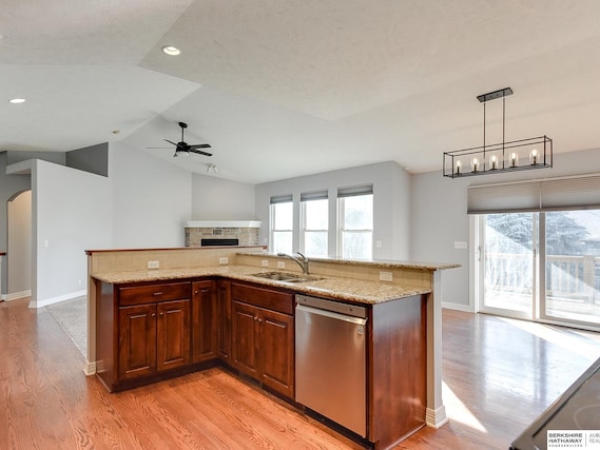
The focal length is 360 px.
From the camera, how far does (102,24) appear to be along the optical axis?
2.19 metres

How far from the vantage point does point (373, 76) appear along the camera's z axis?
3.10 meters

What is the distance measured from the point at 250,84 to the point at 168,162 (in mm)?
5601

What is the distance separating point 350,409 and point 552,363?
8.72ft

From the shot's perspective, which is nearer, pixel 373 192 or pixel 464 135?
pixel 464 135

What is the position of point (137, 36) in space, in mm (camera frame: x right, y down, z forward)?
(-1162, -1350, 2499)

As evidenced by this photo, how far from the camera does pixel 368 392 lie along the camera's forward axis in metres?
2.09

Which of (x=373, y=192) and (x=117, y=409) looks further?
(x=373, y=192)

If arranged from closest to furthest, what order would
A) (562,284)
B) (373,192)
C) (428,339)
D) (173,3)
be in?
(173,3)
(428,339)
(562,284)
(373,192)

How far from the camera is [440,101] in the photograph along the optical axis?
13.2ft

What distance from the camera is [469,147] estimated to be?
5.07 m

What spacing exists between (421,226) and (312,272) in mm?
3777

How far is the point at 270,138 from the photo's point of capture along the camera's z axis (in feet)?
19.1

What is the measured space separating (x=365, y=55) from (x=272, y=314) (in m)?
2.10

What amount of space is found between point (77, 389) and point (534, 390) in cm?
378

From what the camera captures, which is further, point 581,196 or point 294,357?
point 581,196

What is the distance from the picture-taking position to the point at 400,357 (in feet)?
7.43

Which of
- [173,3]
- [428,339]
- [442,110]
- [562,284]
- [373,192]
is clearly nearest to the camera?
[173,3]

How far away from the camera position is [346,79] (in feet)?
10.3

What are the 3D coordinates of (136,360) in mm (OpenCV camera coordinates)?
(-1334, 1109, 2850)

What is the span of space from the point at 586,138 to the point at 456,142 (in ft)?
4.82

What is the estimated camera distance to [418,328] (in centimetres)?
242

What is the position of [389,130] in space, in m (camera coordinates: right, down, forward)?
(1.24, -1.32, 4.98)
